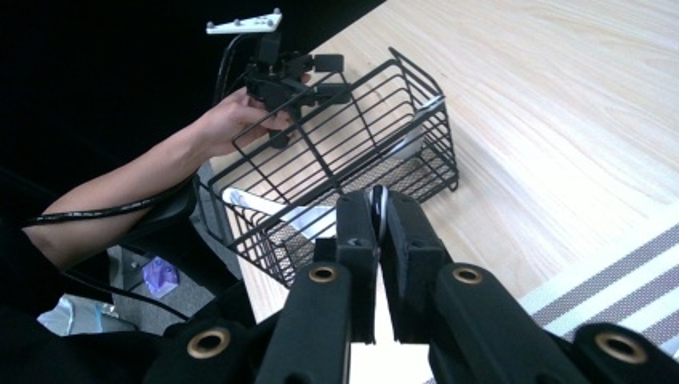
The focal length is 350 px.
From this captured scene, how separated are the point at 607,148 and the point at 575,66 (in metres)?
0.115

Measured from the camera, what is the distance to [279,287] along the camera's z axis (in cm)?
38.0

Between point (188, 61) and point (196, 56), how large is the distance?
3.0cm

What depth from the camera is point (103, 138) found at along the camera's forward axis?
1169mm

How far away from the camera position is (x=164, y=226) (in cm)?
47.1

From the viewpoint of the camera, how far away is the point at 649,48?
0.362 metres

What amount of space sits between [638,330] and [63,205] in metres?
0.594

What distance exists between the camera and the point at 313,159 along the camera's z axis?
460 millimetres

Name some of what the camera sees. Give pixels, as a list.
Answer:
- thin white handle (380, 210)

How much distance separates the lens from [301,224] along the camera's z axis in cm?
33.9

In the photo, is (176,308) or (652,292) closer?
(652,292)

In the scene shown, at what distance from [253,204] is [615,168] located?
13.09 inches

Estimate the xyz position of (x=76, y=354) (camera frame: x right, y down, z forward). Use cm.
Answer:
(-25.8, 16.0, 33.9)

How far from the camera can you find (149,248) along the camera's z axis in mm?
546

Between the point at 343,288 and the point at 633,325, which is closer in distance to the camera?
the point at 343,288

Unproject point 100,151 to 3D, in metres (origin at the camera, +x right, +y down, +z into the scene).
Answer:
(-0.831, -0.142, 1.202)

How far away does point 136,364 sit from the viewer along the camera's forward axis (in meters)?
0.380

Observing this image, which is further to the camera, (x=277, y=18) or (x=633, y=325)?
(x=277, y=18)
